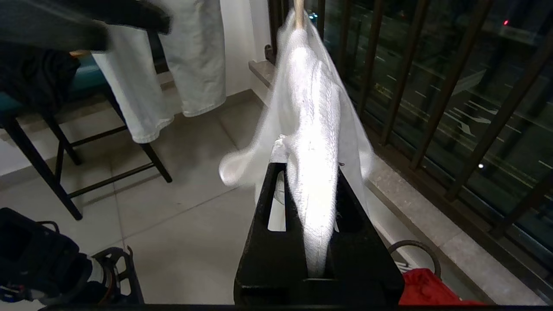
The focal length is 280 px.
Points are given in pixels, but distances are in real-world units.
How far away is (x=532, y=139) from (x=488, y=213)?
205mm

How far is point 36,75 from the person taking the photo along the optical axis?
2.752 feet

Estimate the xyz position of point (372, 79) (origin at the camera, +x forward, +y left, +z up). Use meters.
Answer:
(0.869, -0.293, 0.238)

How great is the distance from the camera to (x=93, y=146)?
1434 millimetres

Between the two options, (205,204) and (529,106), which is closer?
(529,106)

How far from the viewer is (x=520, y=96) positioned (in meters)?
0.52

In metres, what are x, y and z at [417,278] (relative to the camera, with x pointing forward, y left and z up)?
(0.572, -0.287, -0.254)

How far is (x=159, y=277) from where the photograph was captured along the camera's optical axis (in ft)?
3.00

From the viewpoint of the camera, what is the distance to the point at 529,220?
0.58 m

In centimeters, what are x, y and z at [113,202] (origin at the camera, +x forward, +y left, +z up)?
(116.5, 69.2, -19.6)

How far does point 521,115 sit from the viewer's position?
536 mm

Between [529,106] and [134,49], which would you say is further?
[134,49]

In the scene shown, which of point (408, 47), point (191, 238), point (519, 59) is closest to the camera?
point (519, 59)

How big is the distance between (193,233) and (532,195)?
97.4 centimetres

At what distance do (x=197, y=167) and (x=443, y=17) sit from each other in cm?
108.0

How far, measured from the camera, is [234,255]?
958 mm

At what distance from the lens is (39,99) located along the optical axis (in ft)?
2.80

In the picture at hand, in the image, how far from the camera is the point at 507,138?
1.890 feet

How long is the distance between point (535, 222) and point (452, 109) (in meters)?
0.29

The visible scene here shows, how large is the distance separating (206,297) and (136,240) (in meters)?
0.36

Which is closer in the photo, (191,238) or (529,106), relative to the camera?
(529,106)

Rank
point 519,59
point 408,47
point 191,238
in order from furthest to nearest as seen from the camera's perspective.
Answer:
1. point 191,238
2. point 408,47
3. point 519,59

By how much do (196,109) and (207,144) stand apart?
0.45 metres
